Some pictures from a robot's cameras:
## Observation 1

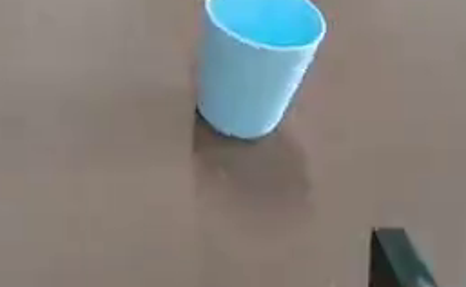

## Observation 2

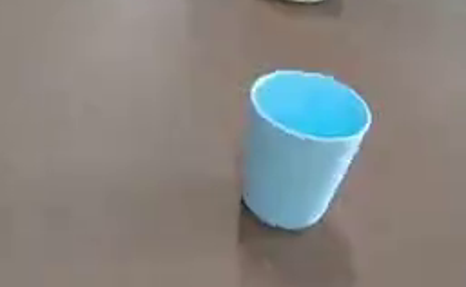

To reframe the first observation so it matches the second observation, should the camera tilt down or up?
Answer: Up.
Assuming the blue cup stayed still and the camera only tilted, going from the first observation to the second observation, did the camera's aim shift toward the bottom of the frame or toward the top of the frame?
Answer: Toward the top of the frame.
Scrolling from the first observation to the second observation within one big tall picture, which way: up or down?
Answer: Up.
